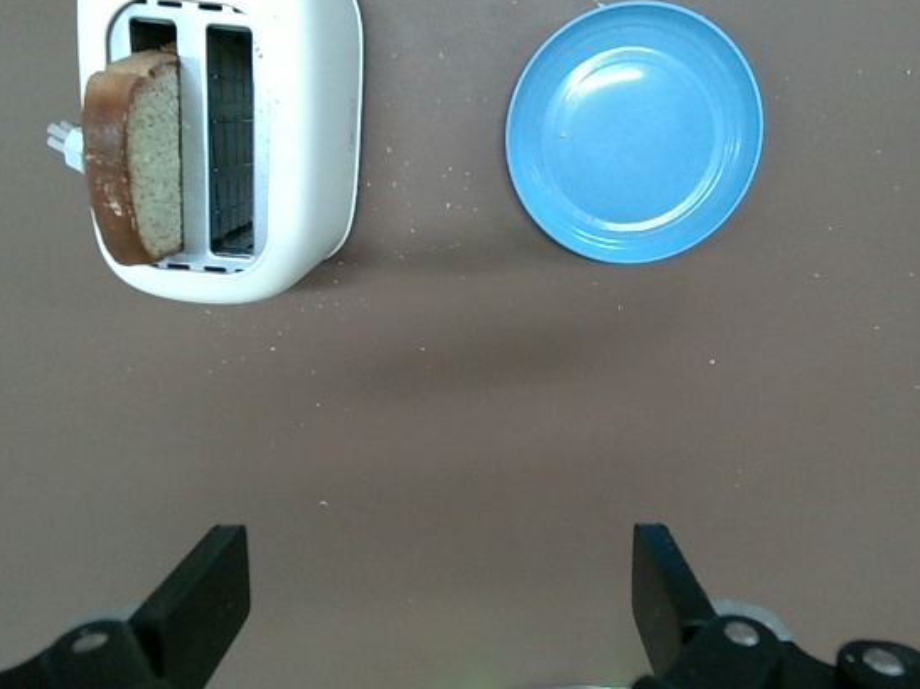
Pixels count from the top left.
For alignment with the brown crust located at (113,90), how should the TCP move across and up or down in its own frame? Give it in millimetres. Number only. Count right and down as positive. (-164, -144)
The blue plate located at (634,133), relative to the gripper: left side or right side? right
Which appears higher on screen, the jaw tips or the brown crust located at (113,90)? the brown crust located at (113,90)
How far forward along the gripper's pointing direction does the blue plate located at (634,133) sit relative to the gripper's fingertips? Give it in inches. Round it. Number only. 15
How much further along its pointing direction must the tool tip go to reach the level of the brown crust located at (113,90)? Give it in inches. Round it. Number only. 6
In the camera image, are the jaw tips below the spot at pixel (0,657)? no
